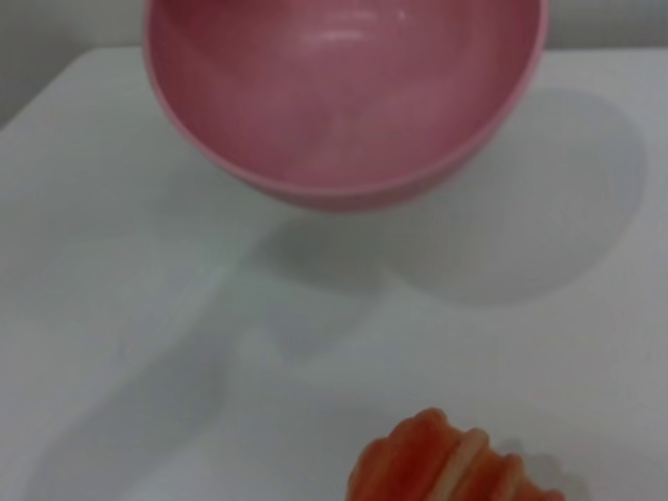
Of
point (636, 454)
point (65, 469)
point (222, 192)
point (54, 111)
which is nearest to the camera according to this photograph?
point (636, 454)

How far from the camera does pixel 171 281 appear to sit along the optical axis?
15.74 inches

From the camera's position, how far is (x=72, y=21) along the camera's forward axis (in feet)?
2.093

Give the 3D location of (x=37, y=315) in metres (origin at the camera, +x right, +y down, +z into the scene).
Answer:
(-0.197, 0.041, 0.414)

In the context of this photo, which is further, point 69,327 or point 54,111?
point 54,111

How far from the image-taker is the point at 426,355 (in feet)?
1.056

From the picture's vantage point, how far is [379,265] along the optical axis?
362mm

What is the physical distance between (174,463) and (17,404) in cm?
11.7

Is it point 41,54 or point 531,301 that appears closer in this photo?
point 531,301

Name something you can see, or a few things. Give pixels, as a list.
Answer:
- bowl [346, 94]

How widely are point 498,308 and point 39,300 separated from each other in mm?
298

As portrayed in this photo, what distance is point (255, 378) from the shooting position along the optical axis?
0.341 metres

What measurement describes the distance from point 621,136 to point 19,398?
0.381 meters

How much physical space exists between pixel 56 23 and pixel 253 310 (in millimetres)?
452

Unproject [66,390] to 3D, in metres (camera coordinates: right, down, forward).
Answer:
(-0.159, 0.080, 0.369)

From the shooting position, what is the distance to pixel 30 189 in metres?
0.516

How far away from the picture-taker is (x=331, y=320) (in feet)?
1.149

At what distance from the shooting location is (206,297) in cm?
38.4
